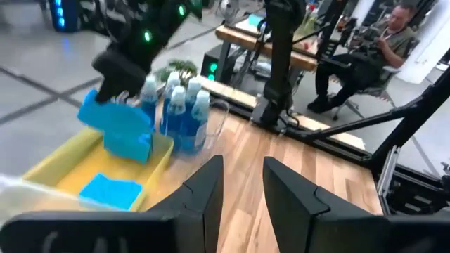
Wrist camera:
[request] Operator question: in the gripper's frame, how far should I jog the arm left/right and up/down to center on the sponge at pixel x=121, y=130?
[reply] 232 mm to the left; 112 mm down
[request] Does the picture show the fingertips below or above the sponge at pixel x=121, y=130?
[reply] Below
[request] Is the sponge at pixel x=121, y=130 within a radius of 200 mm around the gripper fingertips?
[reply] Nope
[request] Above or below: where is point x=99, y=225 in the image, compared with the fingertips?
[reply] Below
